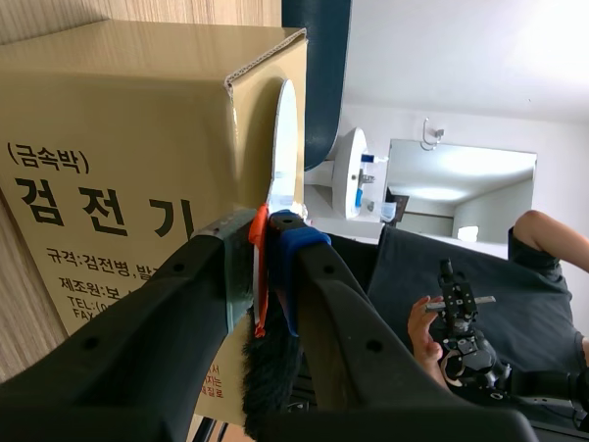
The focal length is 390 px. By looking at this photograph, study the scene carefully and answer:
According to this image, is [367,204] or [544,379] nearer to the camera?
[544,379]

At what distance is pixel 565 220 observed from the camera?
88.14 inches

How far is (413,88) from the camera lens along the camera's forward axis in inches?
87.28

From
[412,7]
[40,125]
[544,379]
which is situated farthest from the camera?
[412,7]

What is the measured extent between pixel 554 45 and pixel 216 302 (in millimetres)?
2028

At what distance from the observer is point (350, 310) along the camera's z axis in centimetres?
7.0

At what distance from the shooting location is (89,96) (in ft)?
0.370

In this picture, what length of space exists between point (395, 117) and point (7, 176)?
2582 mm

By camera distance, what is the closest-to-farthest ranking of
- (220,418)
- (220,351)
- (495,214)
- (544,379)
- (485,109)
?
1. (220,351)
2. (220,418)
3. (544,379)
4. (485,109)
5. (495,214)

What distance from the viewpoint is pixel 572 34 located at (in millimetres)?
1496

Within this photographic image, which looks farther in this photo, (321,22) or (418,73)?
(418,73)

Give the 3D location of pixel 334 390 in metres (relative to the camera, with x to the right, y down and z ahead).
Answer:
(0.007, 0.030, 0.067)

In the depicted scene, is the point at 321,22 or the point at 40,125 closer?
the point at 40,125

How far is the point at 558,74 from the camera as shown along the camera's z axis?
179.6 centimetres

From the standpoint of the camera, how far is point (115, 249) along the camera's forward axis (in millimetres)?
146

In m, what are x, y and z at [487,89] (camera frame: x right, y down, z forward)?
(1.061, -0.722, 2.060)

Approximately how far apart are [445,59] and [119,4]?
1979 mm

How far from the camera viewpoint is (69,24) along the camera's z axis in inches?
6.78

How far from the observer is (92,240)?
0.147 metres

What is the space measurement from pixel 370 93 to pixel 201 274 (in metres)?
2.480

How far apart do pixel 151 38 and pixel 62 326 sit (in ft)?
0.471

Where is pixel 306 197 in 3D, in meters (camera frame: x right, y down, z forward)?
(0.076, -0.151, 2.458)

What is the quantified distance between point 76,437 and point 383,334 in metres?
0.046
